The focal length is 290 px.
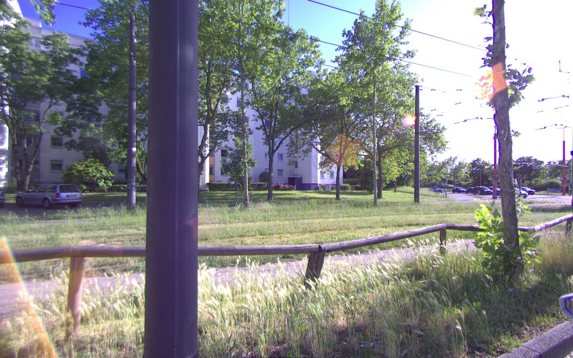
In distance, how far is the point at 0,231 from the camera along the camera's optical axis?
25.9 ft

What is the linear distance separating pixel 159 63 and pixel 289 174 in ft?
169

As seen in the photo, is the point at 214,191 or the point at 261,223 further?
the point at 214,191

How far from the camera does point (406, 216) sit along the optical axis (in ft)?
38.2

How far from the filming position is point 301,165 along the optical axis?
52.5m

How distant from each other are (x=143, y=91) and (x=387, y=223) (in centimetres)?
942

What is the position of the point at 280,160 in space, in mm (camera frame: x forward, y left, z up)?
(53138, 1477, 3653)

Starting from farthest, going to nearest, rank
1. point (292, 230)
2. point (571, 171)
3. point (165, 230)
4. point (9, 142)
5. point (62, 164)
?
1. point (62, 164)
2. point (9, 142)
3. point (571, 171)
4. point (292, 230)
5. point (165, 230)

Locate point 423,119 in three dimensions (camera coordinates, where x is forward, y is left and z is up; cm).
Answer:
(3221, -1482, 646)

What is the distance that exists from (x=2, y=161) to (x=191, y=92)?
39224 mm

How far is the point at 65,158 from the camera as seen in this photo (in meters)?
35.3

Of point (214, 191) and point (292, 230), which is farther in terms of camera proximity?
point (214, 191)

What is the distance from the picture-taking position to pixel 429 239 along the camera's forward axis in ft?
25.1

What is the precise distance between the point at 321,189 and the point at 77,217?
121 ft

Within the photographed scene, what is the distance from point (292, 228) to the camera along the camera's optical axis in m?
8.87

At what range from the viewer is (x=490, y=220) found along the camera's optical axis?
174 inches

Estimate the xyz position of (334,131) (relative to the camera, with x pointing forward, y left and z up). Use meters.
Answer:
(36.81, -5.80, 6.02)

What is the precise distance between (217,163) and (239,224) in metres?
39.1

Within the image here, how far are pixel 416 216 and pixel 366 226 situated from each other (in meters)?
3.63

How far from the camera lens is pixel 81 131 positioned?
30168 millimetres

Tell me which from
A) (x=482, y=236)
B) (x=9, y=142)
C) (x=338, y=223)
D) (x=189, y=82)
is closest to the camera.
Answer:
(x=189, y=82)

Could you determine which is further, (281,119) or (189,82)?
(281,119)

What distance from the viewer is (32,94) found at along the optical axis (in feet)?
79.5
